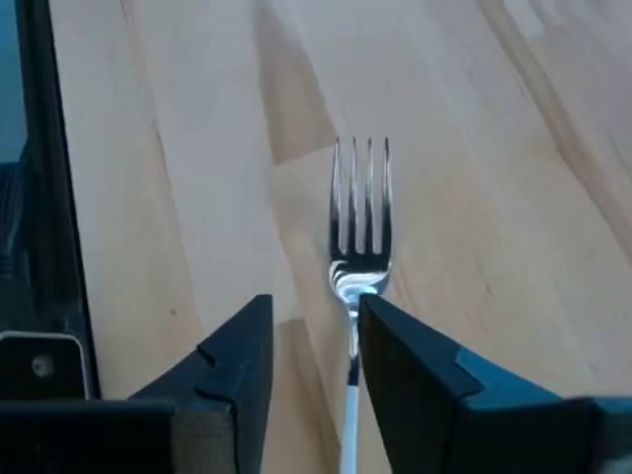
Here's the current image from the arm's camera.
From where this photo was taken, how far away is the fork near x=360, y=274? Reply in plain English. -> Around 0.17 meters.
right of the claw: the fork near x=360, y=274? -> yes
